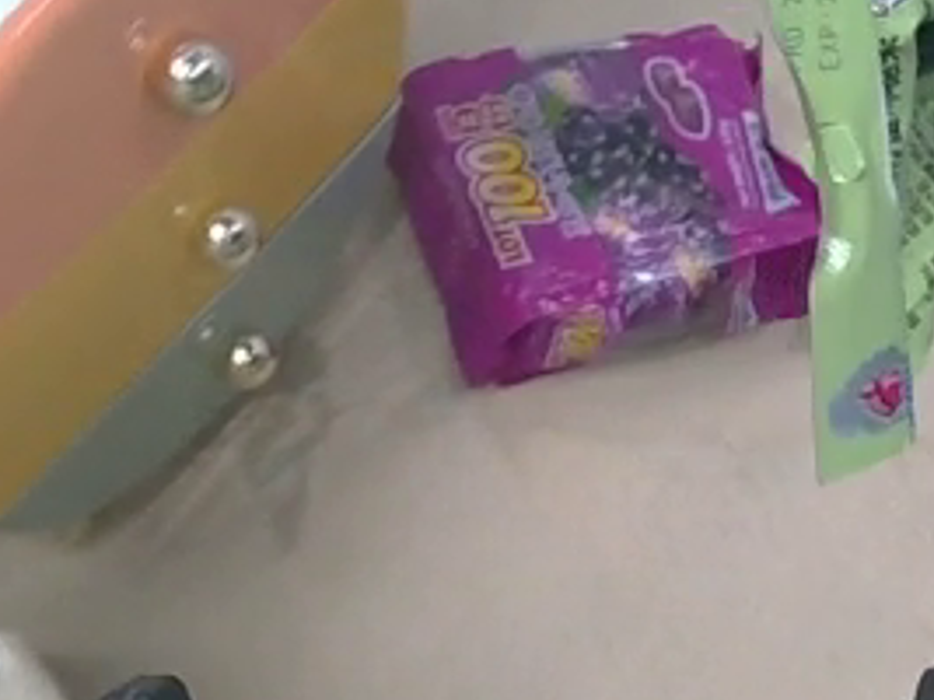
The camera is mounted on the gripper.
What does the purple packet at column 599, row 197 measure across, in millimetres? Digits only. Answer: 161
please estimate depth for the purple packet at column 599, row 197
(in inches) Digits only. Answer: 21.5
